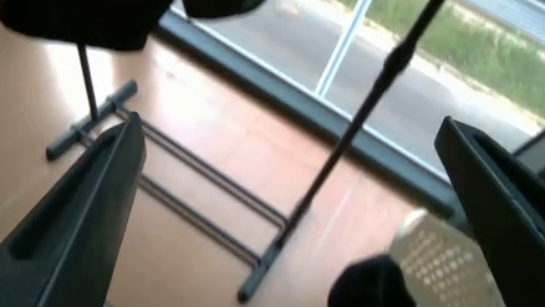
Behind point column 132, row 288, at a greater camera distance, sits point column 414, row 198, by 39 cm.
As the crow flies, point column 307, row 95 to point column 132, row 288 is 90 cm.
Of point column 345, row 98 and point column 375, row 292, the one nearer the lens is point column 375, row 292.
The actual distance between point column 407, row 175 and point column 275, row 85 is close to 58 cm.
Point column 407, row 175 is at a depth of 143 cm.
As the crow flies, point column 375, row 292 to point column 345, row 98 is 81 cm.
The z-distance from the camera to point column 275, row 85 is 151 cm.
